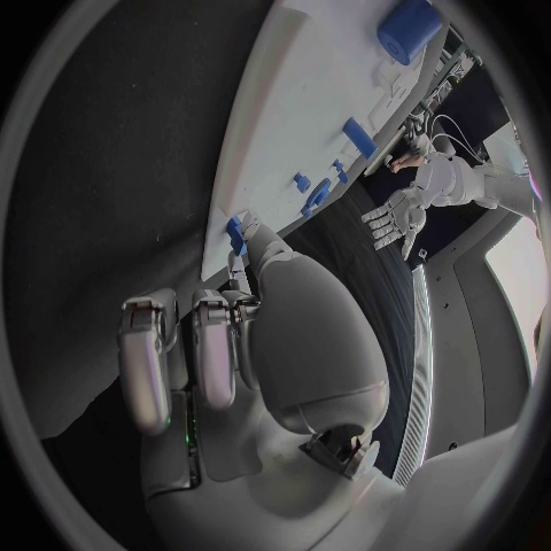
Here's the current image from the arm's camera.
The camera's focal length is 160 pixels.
Prompt: What's the distance from my viewpoint to point (200, 260)? I need it in inches. Leave out the unit.
Response: 6

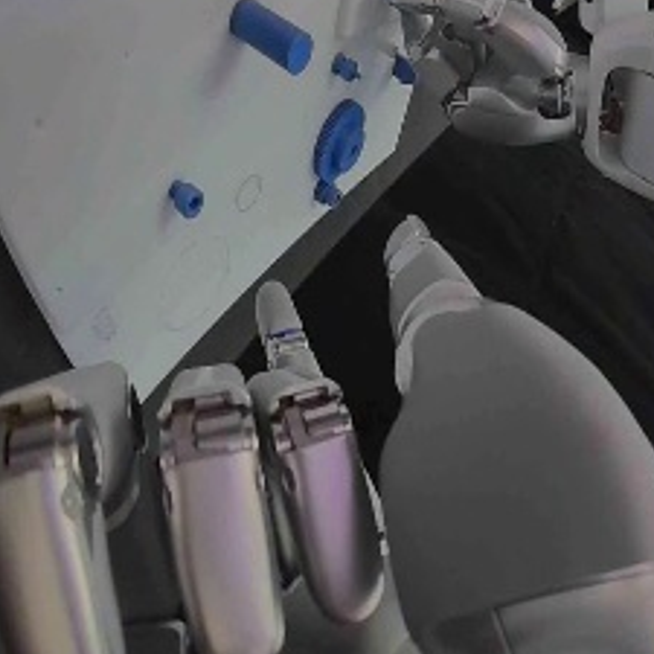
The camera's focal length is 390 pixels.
Prompt: What's the distance from my viewpoint to point (265, 129)? I need it in inches. Leave out the unit.
Response: 9

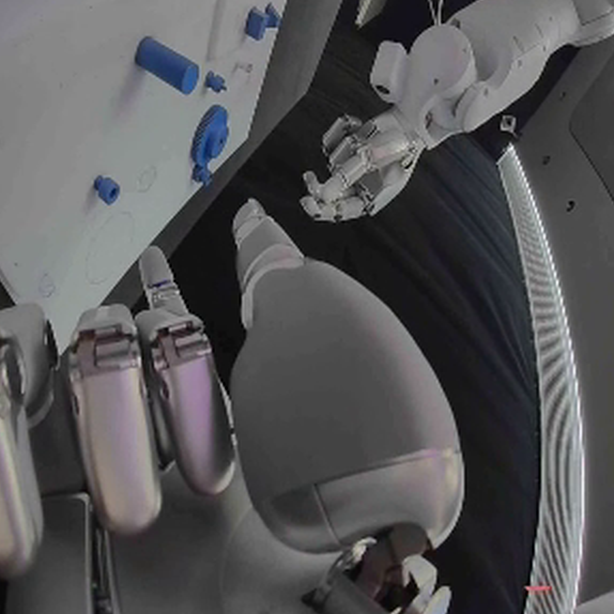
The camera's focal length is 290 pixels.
Prompt: What's the distance from my viewpoint to point (461, 313)? I need it in inches. Leave out the unit.
Response: 49

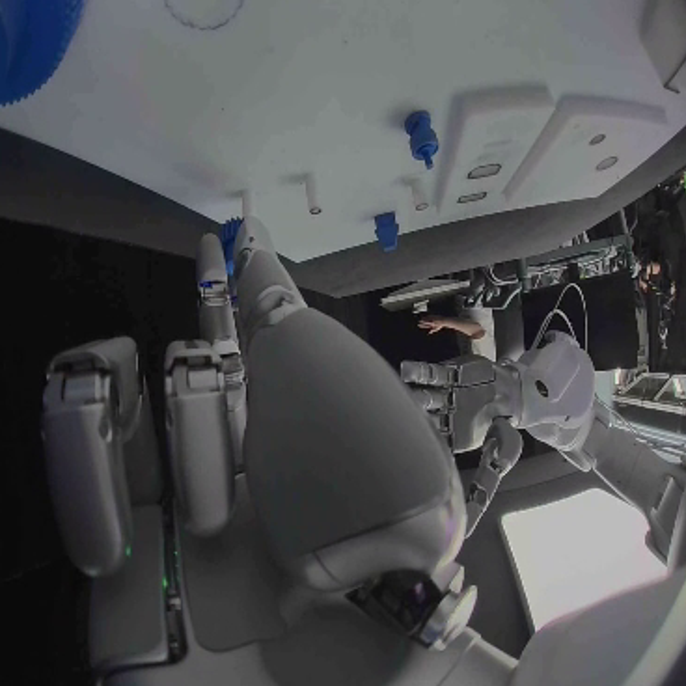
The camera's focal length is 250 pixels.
Prompt: What's the distance from my viewpoint to point (332, 273)? I need it in inches. Leave out the unit.
Response: 16

